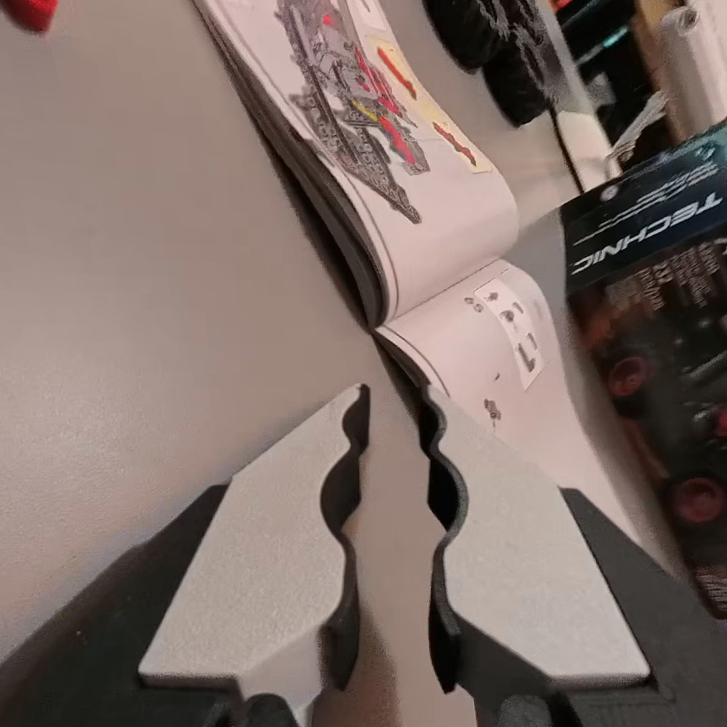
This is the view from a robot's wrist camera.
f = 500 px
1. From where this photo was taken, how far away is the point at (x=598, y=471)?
11.1in.
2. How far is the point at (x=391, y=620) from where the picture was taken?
5.6in.
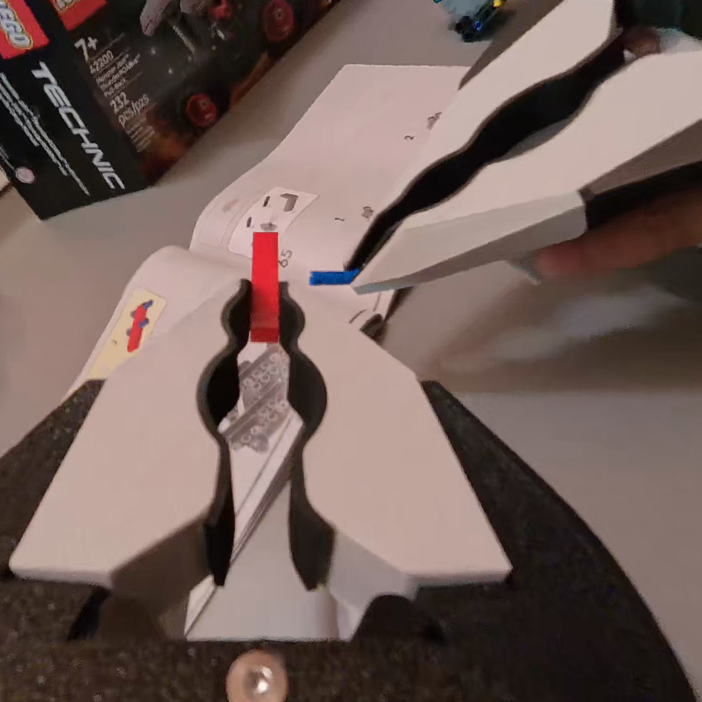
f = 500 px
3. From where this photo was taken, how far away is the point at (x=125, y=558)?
2.4in.
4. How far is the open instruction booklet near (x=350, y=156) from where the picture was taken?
11.9in.
